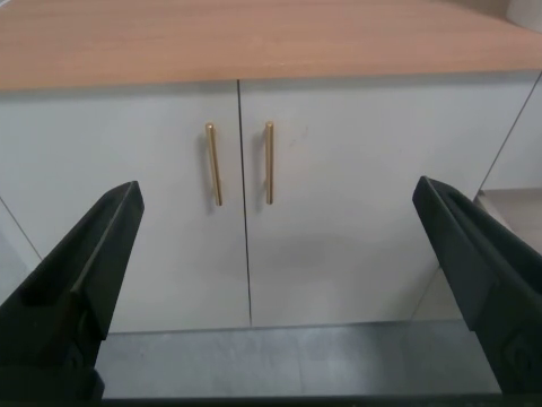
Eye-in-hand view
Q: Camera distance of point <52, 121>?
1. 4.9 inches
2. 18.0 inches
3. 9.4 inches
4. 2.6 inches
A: 2
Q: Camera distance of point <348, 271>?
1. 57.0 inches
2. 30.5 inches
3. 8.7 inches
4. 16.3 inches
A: 2
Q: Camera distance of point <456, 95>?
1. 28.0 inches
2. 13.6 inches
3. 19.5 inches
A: 3
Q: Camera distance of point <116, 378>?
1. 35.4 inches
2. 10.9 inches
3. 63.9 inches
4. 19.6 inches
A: 1
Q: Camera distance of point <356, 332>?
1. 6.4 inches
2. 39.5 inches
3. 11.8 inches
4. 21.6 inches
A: 2
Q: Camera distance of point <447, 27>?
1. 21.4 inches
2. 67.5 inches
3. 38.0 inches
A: 1
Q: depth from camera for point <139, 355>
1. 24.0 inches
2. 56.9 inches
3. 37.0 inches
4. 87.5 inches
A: 3
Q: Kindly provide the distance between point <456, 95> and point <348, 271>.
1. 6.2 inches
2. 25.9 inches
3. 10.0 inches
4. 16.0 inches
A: 4
